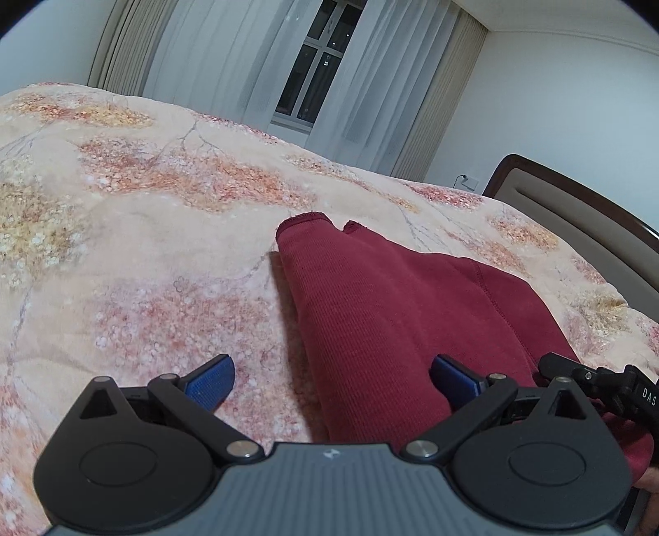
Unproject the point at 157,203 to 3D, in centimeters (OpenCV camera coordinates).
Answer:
(-14.8, -7.0, 22.4)

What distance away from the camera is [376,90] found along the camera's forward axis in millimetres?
2266

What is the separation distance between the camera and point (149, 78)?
1681 millimetres

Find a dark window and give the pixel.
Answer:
(317, 70)

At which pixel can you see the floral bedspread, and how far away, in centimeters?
[144,248], 17.2 centimeters

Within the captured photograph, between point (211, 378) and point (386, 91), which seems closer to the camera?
point (211, 378)

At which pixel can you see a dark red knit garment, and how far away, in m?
(396, 313), 0.148 m

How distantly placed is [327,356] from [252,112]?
2544mm

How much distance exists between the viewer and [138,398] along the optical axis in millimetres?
79

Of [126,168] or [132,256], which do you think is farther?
[126,168]

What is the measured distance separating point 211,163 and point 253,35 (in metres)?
2.32

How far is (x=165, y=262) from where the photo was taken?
0.556ft

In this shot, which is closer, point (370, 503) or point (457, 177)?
point (370, 503)

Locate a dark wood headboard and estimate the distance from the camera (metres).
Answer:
[577, 215], 1.244 metres

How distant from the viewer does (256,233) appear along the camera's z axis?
0.821 ft

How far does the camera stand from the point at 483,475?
4.7cm

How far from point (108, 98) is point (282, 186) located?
1.343 feet

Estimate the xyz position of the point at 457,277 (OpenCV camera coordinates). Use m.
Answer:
(0.101, -0.006, 0.230)

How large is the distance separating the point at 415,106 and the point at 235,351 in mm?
2963

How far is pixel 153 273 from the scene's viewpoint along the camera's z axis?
15.7cm

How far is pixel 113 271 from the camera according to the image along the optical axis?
0.14m
